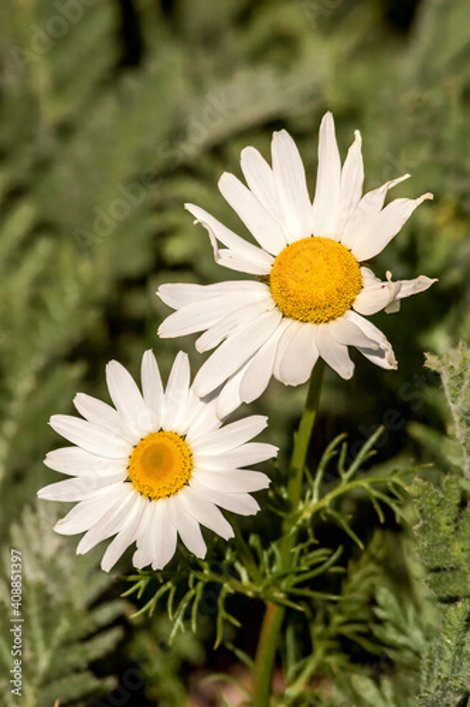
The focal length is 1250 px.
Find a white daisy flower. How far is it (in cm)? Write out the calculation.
Position in the image: (293, 272)
Edges: (220, 413), (358, 133)
Size in the image = √((358 − 220)² + (413 − 133)²) = 312 px
Actual size ≈ 4.7 cm
Depth = focal length × actual size ÷ size in the image = 1250 × 4.7 ÷ 312 = 18.8 cm
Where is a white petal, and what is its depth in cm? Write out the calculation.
Position in the image: (327, 183)
Edges: (326, 235), (329, 113)
Size in the image = √((329 − 326)² + (235 − 113)²) = 122 px
Actual size ≈ 1.9 cm
Depth = focal length × actual size ÷ size in the image = 1250 × 1.9 ÷ 122 = 19.5 cm
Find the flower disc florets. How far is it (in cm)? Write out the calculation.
Position in the image: (314, 280)
Edges: (271, 289), (360, 270)
Size in the image = √((360 − 271)² + (289 − 270)²) = 91 px
Actual size ≈ 1.4 cm
Depth = focal length × actual size ÷ size in the image = 1250 × 1.4 ÷ 91 = 19.2 cm
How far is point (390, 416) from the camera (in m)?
0.27
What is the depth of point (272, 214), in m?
0.20
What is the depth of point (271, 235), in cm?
19.9
